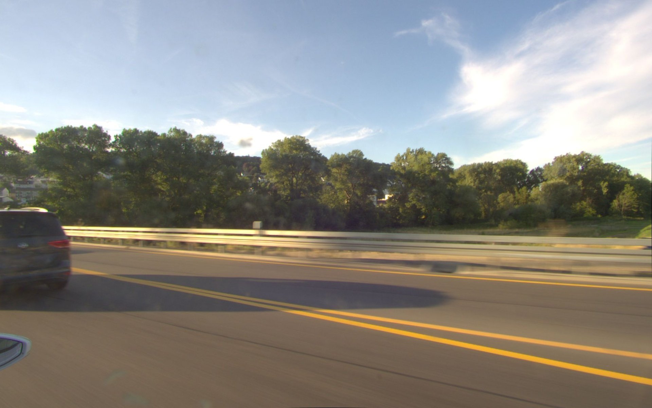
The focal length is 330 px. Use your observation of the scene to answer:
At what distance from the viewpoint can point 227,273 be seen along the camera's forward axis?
8.70 meters

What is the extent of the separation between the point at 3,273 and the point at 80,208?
85.5m

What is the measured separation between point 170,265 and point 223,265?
63.7 inches

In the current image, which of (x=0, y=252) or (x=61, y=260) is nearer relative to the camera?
(x=0, y=252)

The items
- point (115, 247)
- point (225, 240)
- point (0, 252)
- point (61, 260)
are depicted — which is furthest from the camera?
point (115, 247)

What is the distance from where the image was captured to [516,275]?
816cm

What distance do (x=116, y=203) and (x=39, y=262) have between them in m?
83.8

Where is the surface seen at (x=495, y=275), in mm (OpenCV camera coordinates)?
(4216, 1561, 8326)

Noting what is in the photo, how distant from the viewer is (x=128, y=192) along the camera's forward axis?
79930mm

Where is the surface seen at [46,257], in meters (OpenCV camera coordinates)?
(-4.85, 0.79, 5.78)

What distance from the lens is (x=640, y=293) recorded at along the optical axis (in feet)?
21.6

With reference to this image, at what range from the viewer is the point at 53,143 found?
7816 cm

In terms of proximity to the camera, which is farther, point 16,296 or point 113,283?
point 113,283

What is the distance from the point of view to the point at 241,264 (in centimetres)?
1035

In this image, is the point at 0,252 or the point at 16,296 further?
the point at 16,296

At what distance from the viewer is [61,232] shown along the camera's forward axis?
6.07 meters

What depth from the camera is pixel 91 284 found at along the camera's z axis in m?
7.00

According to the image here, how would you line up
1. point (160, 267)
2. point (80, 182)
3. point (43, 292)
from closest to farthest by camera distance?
point (43, 292) < point (160, 267) < point (80, 182)

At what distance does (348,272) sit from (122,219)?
85879 millimetres

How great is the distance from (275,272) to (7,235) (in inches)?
208

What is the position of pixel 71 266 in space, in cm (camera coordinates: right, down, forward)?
(-464, 98, 608)

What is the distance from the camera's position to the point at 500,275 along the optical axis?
8.28 metres

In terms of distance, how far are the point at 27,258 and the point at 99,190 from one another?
8597 centimetres
